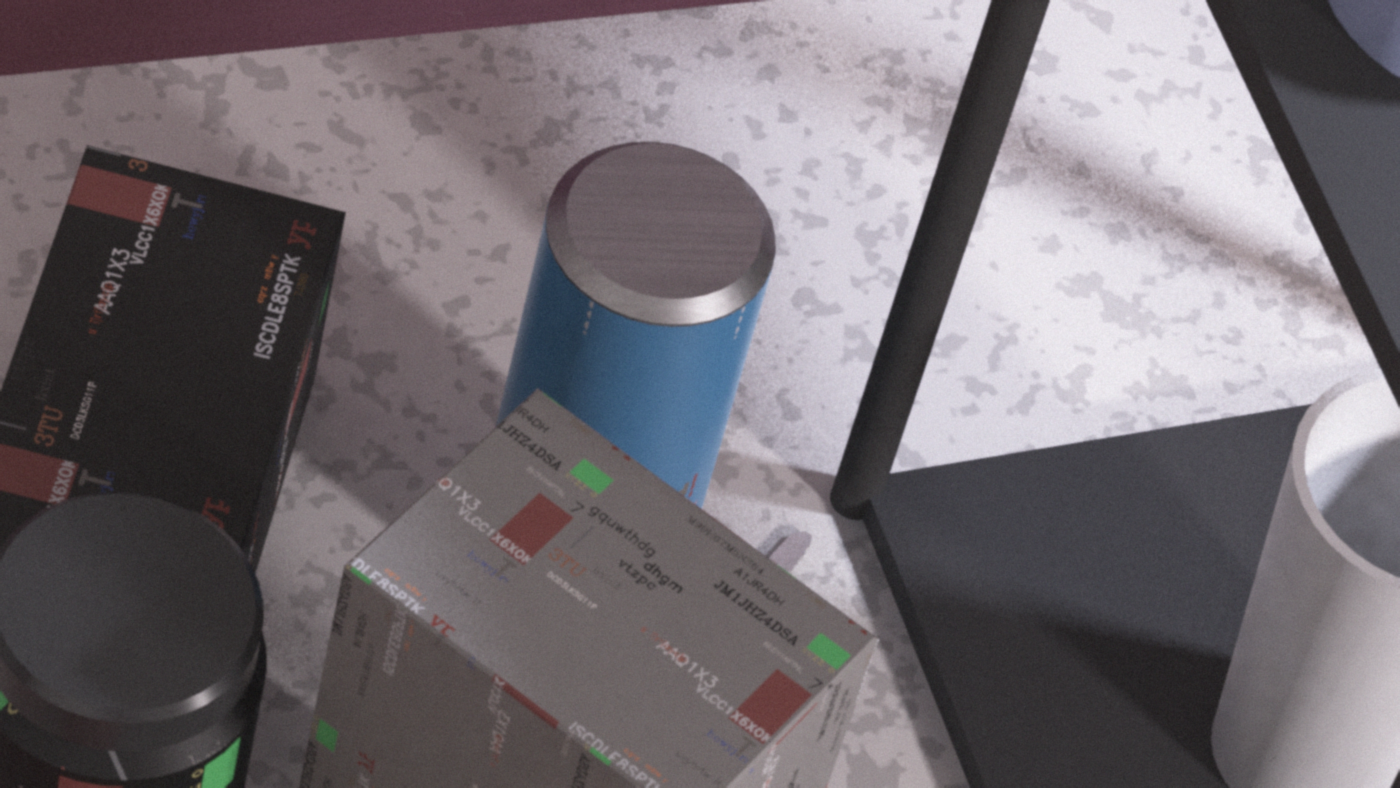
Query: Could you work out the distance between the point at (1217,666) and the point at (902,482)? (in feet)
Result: 0.3ft
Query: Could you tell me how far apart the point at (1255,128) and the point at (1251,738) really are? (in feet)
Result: 0.7ft
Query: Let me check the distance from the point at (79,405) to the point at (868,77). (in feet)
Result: 0.9ft
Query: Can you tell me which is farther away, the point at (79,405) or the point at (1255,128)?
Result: the point at (1255,128)
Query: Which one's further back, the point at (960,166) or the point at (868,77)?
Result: the point at (868,77)
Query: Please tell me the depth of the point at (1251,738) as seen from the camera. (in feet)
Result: 4.1ft
